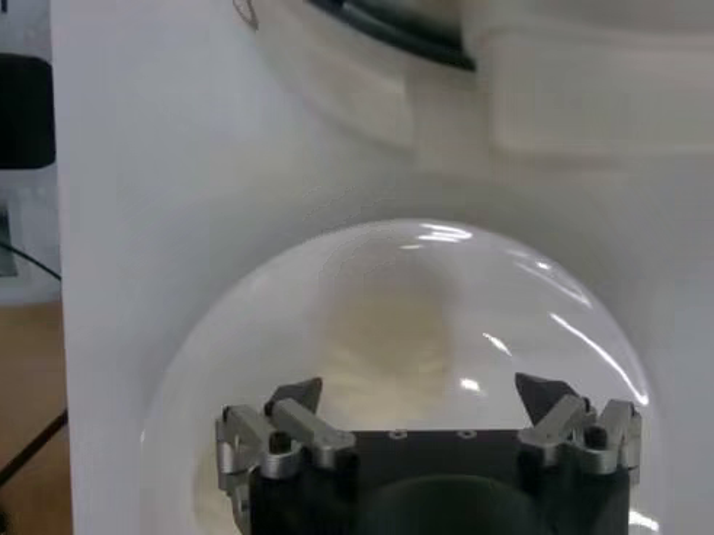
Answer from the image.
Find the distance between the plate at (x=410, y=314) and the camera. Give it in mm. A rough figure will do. ~288 millimetres
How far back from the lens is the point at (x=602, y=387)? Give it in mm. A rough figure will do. ~287 millimetres
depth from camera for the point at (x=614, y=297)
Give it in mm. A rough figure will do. ~300 millimetres
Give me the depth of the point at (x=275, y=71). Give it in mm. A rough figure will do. ~298 millimetres
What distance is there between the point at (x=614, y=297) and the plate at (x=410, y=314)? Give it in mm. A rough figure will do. ~137 millimetres
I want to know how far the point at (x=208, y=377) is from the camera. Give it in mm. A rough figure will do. ~279 millimetres
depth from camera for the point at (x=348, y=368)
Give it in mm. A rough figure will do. ~290 millimetres
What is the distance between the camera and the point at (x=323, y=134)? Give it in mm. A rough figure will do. ~298 millimetres
